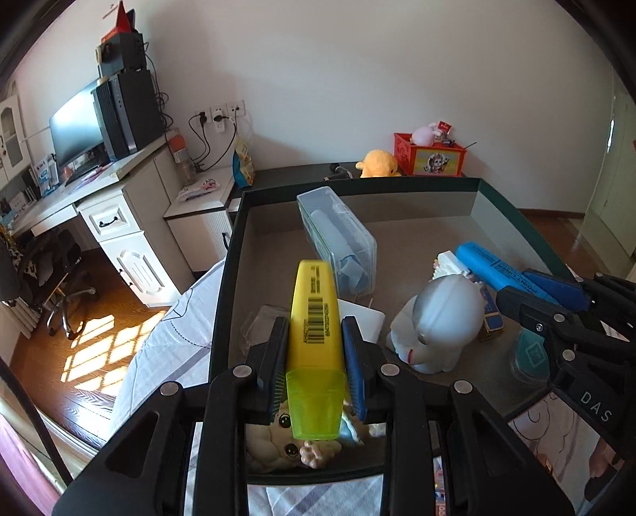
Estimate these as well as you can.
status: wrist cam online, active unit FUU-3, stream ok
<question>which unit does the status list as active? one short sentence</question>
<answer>The active unit is FUU-3.</answer>
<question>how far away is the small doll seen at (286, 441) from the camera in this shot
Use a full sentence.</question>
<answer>The small doll seen at (286, 441) is at a depth of 9.6 cm.</answer>
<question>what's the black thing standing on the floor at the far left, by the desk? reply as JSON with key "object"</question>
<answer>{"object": "office chair"}</answer>
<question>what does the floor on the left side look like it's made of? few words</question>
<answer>Glossy brown wood</answer>
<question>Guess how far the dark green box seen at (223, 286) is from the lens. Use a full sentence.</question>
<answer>From the lens, the dark green box seen at (223, 286) is about 14.7 cm away.</answer>
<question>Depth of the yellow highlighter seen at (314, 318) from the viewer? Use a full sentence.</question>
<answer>From where the picture was taken, the yellow highlighter seen at (314, 318) is about 11.3 cm away.</answer>
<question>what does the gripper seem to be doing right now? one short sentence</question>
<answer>It's holding a yellow highlighter over an open box of assorted items.</answer>
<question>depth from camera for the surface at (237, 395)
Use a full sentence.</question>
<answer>Relative to the camera, the surface at (237, 395) sits at a depth of 6.7 cm.</answer>
